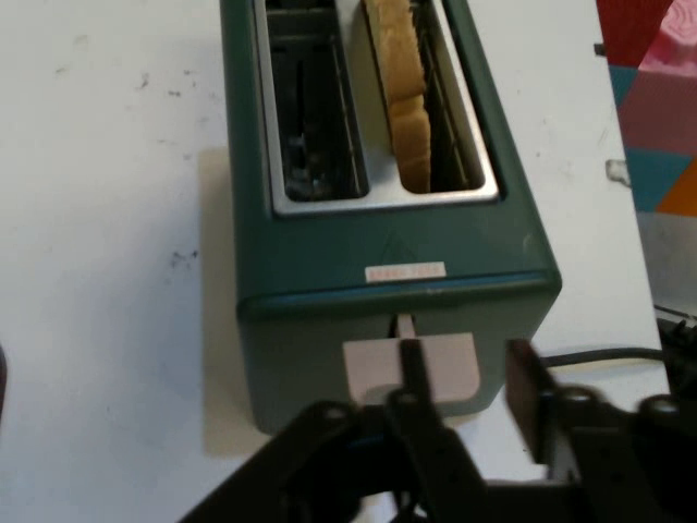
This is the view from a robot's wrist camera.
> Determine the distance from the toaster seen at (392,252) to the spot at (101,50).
Approximately 38.5 cm
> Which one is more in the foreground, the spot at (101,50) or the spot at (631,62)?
The spot at (101,50)
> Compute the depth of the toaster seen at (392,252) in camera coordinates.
Approximately 25.1 cm
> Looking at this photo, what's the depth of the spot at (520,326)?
Approximately 27.2 cm
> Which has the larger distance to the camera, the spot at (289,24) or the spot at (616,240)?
The spot at (616,240)
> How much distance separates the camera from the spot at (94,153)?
Approximately 47.3 cm
